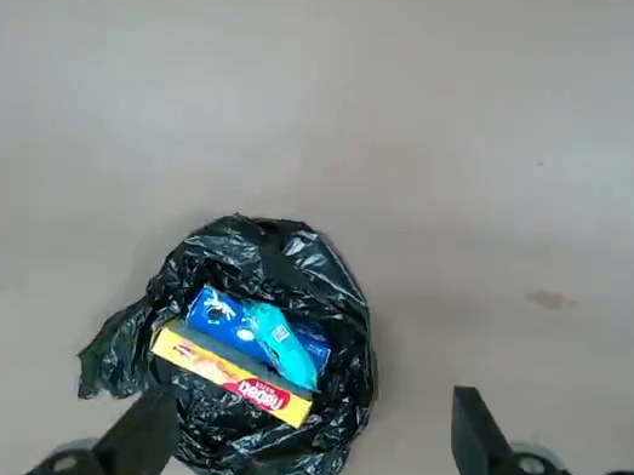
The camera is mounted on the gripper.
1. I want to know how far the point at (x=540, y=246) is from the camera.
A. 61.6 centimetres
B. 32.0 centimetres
A
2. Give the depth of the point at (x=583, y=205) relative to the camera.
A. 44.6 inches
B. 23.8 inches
B
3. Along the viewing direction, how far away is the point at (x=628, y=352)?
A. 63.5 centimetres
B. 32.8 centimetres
A
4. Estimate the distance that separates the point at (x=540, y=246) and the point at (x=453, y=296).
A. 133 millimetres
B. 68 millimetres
A
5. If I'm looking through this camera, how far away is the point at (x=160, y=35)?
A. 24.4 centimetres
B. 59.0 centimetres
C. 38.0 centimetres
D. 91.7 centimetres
B
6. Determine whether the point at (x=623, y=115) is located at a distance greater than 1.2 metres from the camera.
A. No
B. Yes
A
